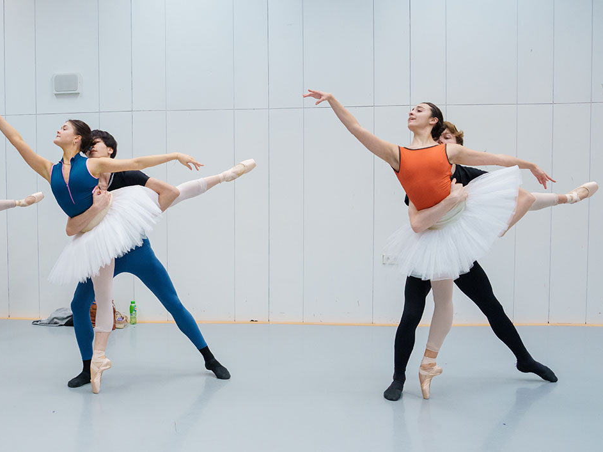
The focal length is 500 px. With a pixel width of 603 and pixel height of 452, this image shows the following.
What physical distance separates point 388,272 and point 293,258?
891 mm

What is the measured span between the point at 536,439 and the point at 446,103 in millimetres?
3116

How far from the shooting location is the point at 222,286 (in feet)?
15.4

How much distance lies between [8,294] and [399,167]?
4168mm

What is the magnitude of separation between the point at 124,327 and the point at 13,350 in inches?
37.4

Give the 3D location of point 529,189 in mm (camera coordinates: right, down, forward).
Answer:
(2054, -329, 4527)

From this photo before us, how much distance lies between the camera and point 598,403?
104 inches

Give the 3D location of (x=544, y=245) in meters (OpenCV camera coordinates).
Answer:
(2.20, 0.18, 4.55)

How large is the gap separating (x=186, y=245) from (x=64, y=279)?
2.04 m

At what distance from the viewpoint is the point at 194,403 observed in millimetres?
2665

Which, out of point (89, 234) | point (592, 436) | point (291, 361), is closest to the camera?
point (592, 436)

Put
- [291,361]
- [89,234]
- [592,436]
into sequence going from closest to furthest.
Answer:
[592,436] < [89,234] < [291,361]

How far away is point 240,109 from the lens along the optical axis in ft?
15.2

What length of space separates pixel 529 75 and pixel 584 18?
69cm

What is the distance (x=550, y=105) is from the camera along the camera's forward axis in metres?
4.51

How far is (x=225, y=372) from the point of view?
305 cm

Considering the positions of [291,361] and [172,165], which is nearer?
[291,361]

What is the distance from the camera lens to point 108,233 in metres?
2.68

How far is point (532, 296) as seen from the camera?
456cm

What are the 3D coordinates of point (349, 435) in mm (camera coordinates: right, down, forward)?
(220, 958, 2288)

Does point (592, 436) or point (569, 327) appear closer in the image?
point (592, 436)

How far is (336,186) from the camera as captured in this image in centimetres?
462

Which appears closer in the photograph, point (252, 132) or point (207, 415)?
point (207, 415)
